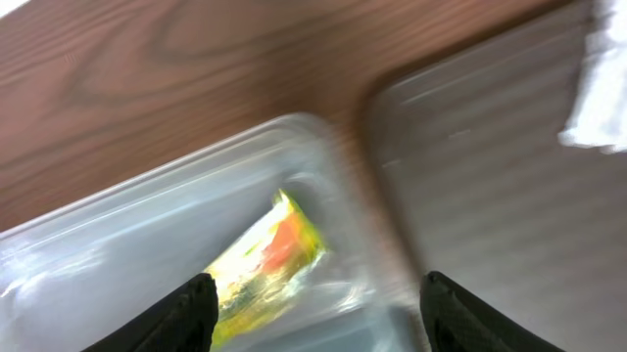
<question>What distance separates the point at column 65, row 257 from the point at column 595, row 152? Report lengths in metres.</question>
<answer>0.407 metres</answer>
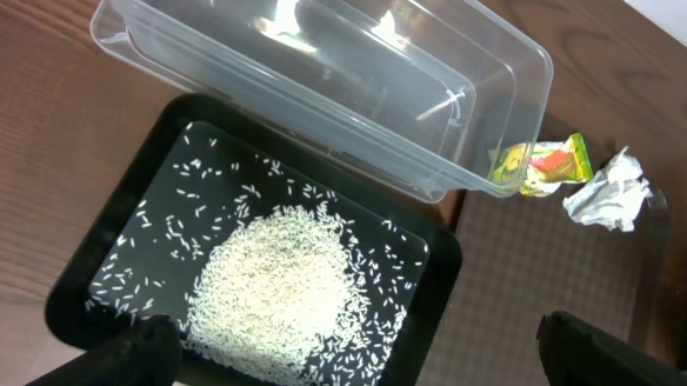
<question>What distance separates the point at column 608, row 291 from the point at column 49, row 353? Report lengths in metres.</question>
<answer>0.552 metres</answer>
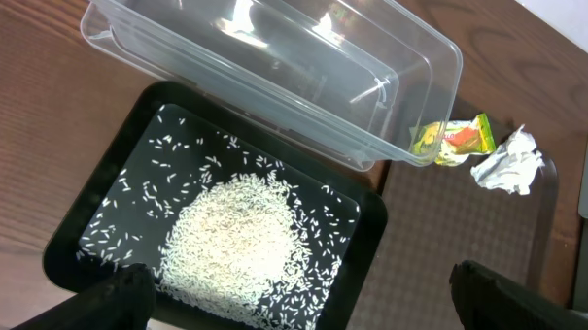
<question>What distance separates the point at column 363, row 124 from the point at column 133, row 117? Report lengths in metres.</question>
<answer>0.246 metres</answer>
